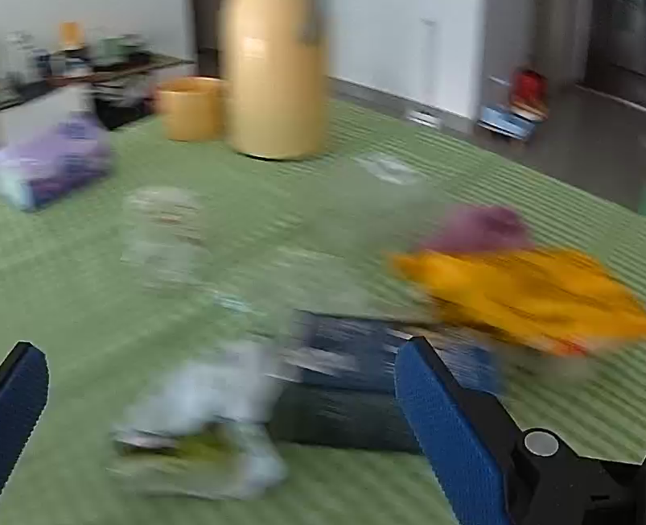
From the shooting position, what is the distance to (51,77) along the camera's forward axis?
1925 mm

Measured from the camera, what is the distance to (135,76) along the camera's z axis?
210.0 cm

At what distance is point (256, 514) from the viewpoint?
256mm

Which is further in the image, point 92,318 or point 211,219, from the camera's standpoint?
point 211,219

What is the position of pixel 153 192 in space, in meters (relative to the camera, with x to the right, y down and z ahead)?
(-0.155, -0.064, 0.433)

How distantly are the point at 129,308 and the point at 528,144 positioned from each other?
2.842 m

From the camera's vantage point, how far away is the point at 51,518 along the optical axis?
0.757ft

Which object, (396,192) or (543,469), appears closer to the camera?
(543,469)

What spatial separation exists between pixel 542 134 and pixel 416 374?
323.6 centimetres

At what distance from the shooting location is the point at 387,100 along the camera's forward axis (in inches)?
123.57

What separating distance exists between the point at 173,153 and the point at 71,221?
0.664 ft

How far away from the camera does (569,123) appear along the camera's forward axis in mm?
3169

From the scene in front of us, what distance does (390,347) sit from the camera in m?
0.291

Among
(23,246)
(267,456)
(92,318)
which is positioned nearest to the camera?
(267,456)

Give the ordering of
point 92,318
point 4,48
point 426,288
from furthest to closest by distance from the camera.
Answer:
point 4,48, point 92,318, point 426,288

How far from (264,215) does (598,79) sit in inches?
184.01

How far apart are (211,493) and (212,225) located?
30.3 centimetres

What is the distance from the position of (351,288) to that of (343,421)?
6.50 inches

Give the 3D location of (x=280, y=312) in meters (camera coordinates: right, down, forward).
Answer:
(-0.034, 0.041, 0.402)

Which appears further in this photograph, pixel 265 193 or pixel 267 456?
pixel 265 193

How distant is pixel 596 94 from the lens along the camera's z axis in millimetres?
3930

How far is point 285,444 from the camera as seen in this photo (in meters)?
0.298

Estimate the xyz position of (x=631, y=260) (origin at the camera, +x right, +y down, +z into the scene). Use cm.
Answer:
(34.9, 0.8, 47.7)
